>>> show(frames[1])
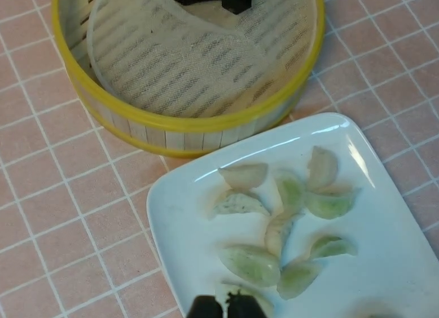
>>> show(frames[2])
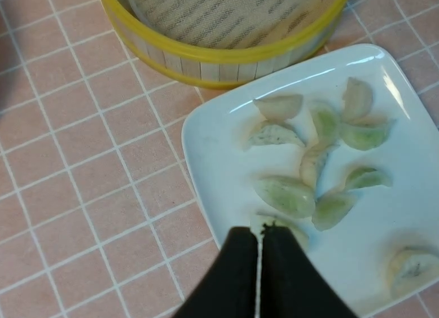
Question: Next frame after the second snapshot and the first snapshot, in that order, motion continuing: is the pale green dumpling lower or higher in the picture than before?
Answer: lower

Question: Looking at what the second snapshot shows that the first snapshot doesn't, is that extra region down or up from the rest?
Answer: down

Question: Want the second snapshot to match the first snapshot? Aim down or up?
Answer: up

